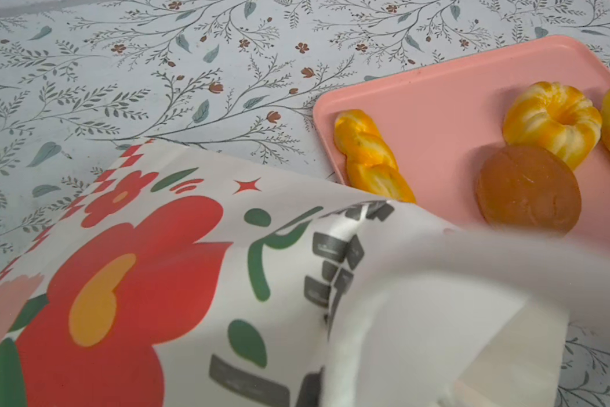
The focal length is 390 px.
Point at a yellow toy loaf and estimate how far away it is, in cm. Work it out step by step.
Pixel: (371, 163)
Opposite edges: (346, 173), (391, 151)
Size in the image = √((391 − 346)² + (173 − 151)²) = 50 px
Actual size ≈ 4.7 cm
Distance = focal length × actual size / size in the image = 390 × 4.7 / 50 = 36.7 cm
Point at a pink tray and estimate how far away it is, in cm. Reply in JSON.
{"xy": [437, 107], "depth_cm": 44.4}
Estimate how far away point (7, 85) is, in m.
0.41
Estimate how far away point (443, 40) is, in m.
0.51
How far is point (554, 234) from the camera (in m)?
0.36
